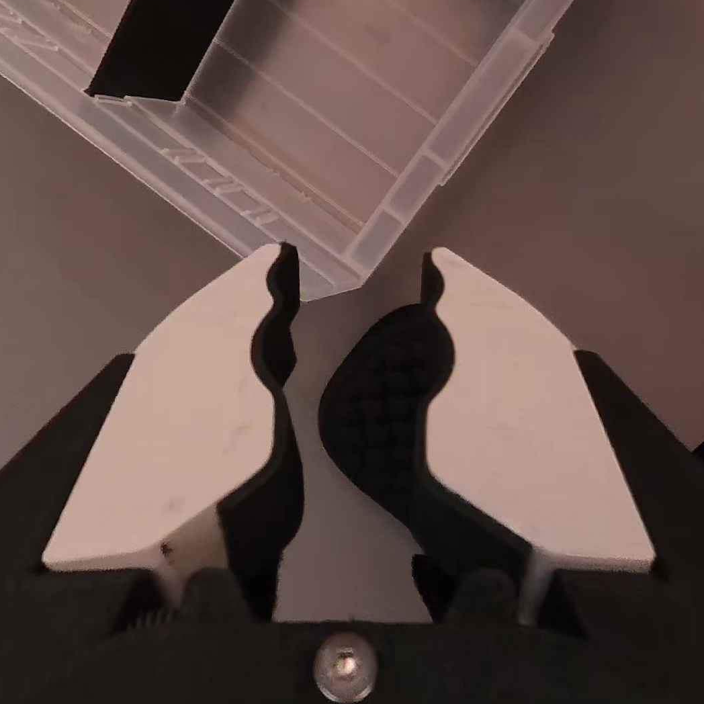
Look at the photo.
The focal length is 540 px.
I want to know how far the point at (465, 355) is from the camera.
around 93 millimetres
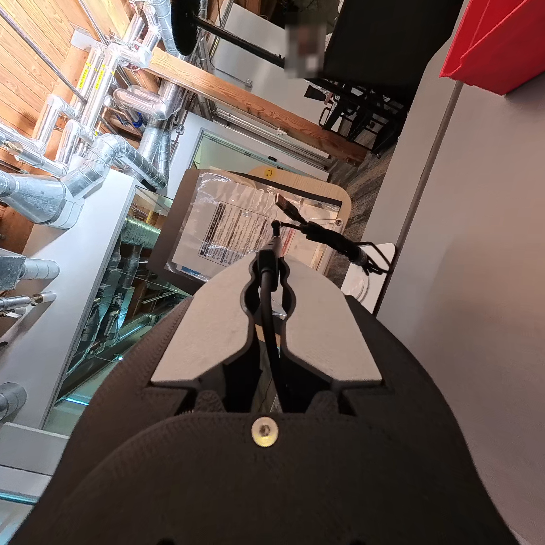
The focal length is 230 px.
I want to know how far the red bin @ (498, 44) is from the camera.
around 282 millimetres
